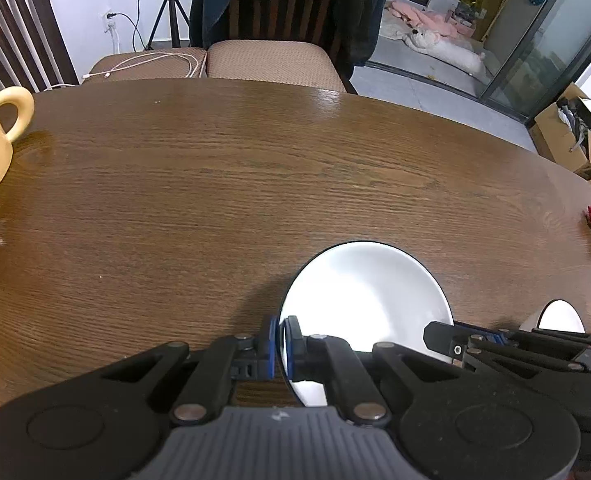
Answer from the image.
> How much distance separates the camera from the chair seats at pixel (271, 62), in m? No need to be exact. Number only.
0.75
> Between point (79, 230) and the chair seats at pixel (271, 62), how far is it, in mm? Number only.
729
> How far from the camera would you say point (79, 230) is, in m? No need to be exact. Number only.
0.22
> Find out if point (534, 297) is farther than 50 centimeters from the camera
no
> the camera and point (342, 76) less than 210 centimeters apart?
yes
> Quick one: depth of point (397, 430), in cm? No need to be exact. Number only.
5
